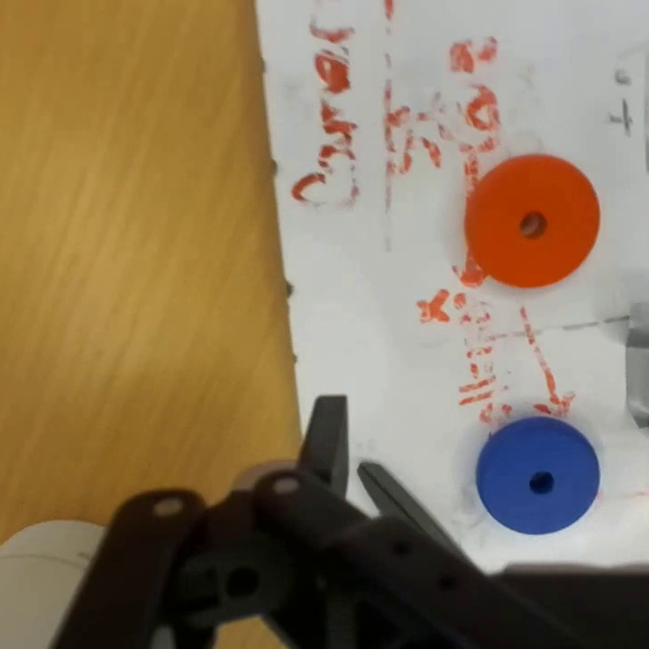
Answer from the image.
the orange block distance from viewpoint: 18.5 centimeters.
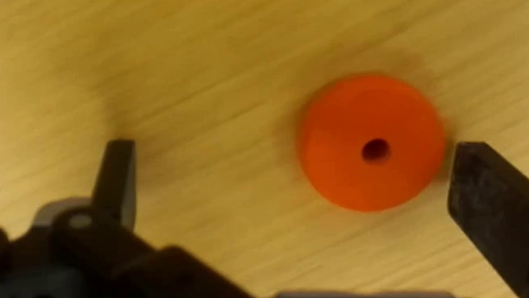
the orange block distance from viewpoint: 15.2 centimeters.
